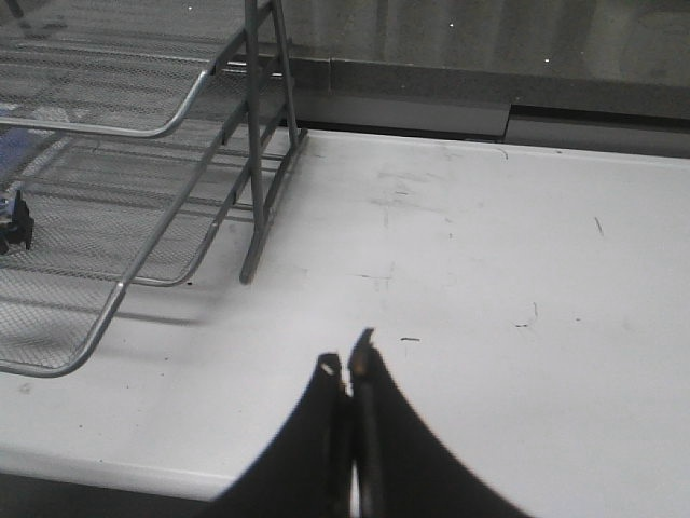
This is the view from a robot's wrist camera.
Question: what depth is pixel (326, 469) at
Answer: about 71 mm

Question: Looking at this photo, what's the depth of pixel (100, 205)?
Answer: about 551 mm

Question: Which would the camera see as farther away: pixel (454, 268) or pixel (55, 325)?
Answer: pixel (454, 268)

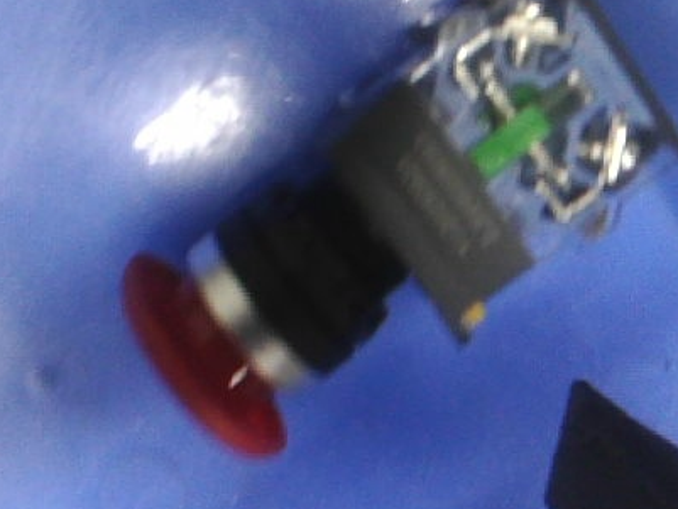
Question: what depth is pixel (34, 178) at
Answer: about 144 mm

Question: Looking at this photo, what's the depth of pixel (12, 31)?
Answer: about 138 mm

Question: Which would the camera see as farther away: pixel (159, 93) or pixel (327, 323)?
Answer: pixel (159, 93)

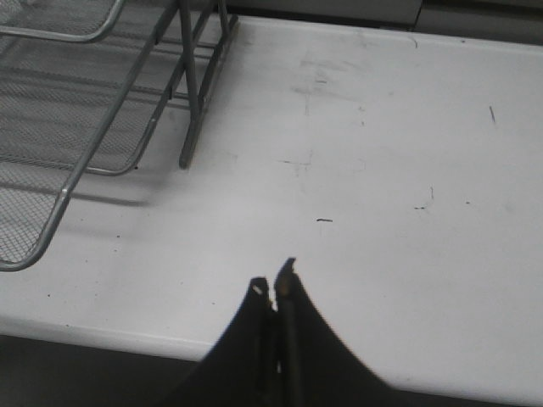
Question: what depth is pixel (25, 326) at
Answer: about 330 mm

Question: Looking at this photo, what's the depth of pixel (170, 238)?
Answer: about 383 mm

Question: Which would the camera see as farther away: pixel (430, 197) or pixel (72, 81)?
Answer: pixel (72, 81)

